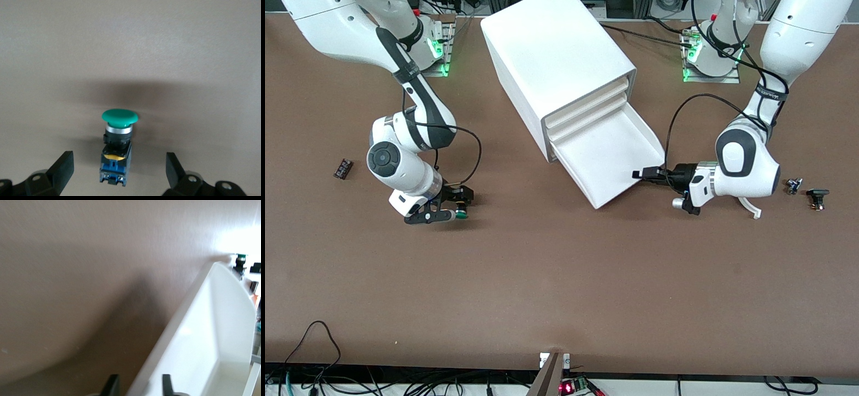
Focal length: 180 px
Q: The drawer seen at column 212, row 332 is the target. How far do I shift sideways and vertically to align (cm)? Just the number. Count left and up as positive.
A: (-11.7, +1.7)
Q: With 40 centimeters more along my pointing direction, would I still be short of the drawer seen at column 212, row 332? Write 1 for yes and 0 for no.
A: 0
